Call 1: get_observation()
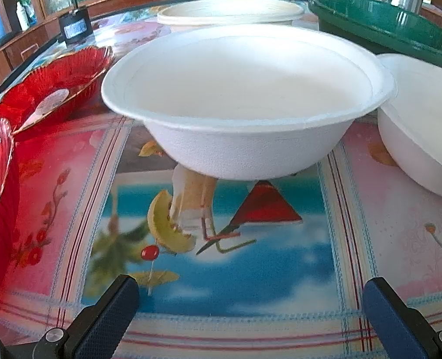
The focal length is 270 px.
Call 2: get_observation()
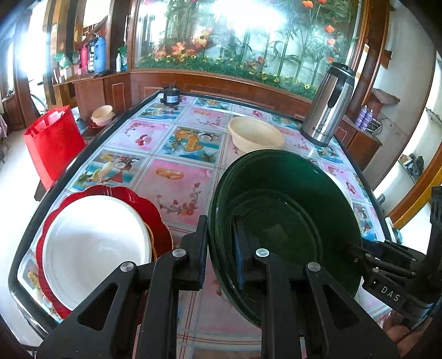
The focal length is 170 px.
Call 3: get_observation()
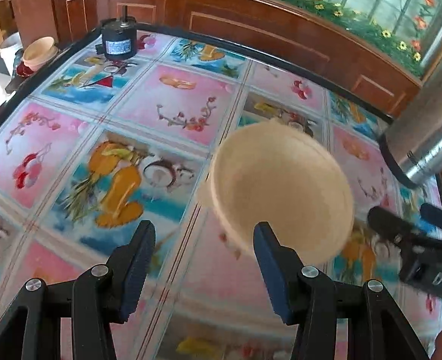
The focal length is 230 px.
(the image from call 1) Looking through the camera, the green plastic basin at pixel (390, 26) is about 25 cm away.
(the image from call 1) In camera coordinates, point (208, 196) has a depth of 14 cm.
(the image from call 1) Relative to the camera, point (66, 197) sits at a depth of 15 cm.
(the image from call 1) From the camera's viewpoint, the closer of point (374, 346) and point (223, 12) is point (374, 346).
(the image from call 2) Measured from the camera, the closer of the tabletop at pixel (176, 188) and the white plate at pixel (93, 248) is the white plate.
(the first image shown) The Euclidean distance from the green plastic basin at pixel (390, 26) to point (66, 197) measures 38 cm.
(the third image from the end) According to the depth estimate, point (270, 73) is 18 cm from the camera.
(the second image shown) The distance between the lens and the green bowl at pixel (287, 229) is 18 cm.
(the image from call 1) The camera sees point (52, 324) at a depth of 10 cm.
